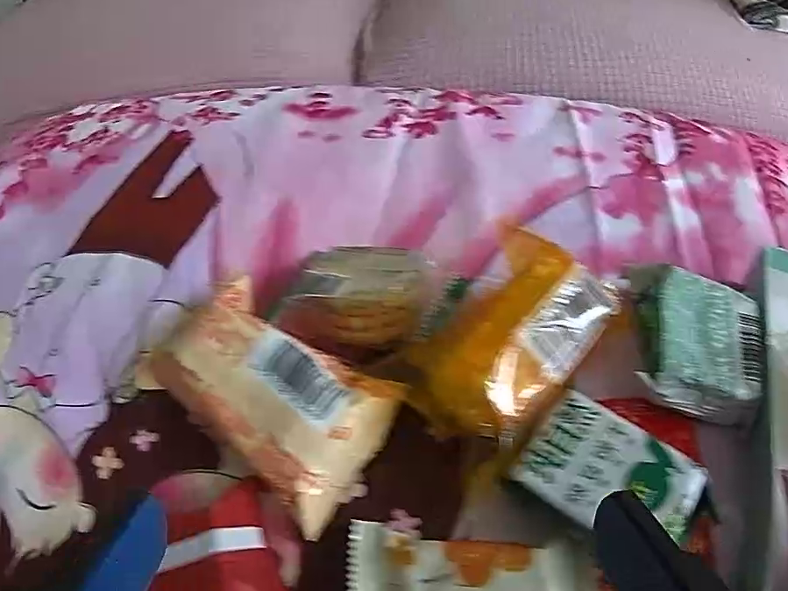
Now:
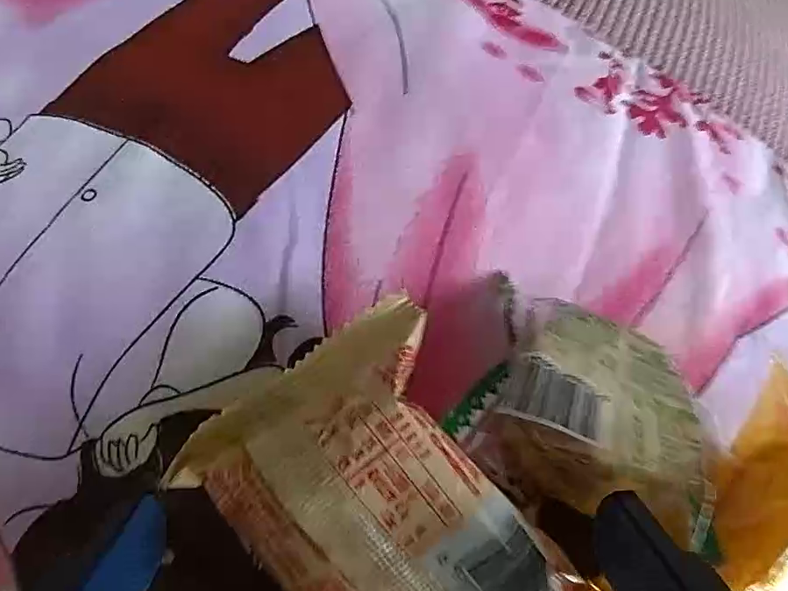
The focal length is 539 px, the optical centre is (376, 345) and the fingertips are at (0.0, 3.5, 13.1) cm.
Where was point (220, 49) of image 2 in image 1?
[148, 196]
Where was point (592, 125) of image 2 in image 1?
[376, 149]
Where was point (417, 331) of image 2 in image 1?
[244, 283]
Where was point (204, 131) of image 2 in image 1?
[144, 237]
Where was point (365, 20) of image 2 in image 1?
[226, 150]
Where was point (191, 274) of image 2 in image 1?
[147, 300]
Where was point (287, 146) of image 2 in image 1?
[186, 230]
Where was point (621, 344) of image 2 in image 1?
[373, 255]
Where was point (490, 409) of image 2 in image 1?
[285, 303]
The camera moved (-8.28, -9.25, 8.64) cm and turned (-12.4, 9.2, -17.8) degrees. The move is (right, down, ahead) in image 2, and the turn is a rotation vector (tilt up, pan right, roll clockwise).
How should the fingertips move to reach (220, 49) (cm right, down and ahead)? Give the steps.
In image 1: (148, 196)
Lens distortion: too large to triangulate
Depth ~ 15.1 cm
Right of the camera ~ -5.1 cm
Down from the camera ~ -9.6 cm
Offset = (right, down, depth) - fingertips = (-5.1, -9.6, 15.1) - (0.0, 3.5, 13.1) = (-5.1, -13.1, 2.0) cm
Is that point where the fingertips would close? no
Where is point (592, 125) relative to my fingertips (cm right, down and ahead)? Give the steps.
In image 1: (376, 149)
Lens distortion: too large to triangulate
Depth ~ 18.0 cm
Right of the camera ~ 8.2 cm
Down from the camera ~ -8.3 cm
Offset = (right, down, depth) - fingertips = (8.2, -8.3, 18.0) - (0.0, 3.5, 13.1) = (8.2, -11.8, 4.9) cm
Is that point where the fingertips would close? no
